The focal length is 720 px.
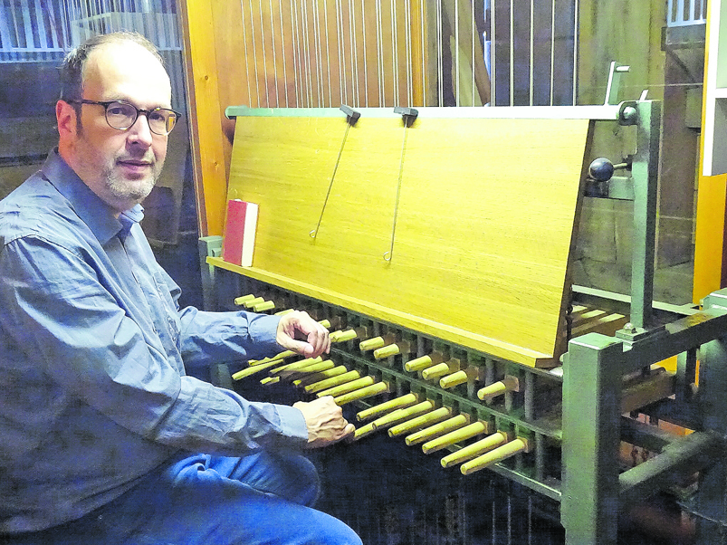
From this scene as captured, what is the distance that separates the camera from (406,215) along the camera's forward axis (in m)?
1.35

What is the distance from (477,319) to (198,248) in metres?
0.47

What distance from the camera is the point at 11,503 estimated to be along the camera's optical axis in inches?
33.1

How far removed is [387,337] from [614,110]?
1.94 feet

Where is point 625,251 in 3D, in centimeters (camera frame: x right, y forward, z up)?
(63, 172, 5)

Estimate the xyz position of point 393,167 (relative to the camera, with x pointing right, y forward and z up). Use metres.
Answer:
(0.06, 1.39, 0.20)

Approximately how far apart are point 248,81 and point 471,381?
0.74 meters

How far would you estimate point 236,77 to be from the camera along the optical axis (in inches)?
53.8

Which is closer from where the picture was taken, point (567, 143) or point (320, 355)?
point (567, 143)

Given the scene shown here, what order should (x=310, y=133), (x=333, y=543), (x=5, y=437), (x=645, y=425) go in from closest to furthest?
(x=5, y=437) < (x=333, y=543) < (x=645, y=425) < (x=310, y=133)

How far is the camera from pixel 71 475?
0.88 m

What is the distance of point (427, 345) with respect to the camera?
1.33m

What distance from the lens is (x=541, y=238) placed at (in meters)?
1.10

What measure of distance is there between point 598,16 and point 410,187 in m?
0.67

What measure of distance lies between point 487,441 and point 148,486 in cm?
54

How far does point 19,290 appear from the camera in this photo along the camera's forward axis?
0.80 m

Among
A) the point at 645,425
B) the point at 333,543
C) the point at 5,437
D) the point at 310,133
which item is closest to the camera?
the point at 5,437

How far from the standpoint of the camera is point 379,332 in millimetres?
1386

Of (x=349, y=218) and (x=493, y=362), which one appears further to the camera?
(x=349, y=218)

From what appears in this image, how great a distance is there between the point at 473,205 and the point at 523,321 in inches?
8.9

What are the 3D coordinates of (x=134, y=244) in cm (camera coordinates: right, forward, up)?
(-30, 96, 4)

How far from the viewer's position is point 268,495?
3.49ft

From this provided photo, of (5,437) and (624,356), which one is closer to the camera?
(5,437)
